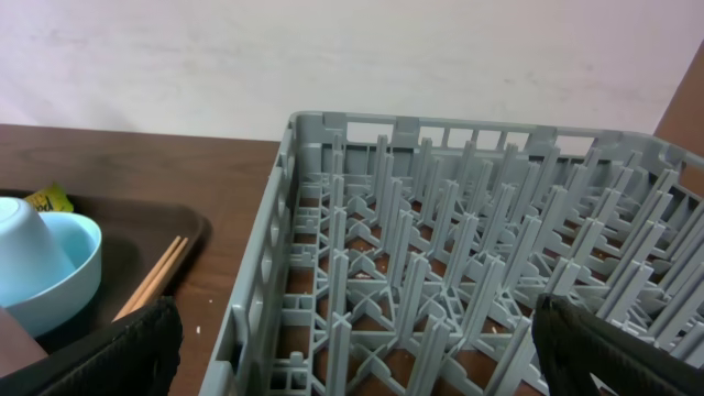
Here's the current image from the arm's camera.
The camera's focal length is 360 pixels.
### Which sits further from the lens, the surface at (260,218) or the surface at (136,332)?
The surface at (260,218).

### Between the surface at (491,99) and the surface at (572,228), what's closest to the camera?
The surface at (572,228).

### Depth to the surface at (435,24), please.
20 in.

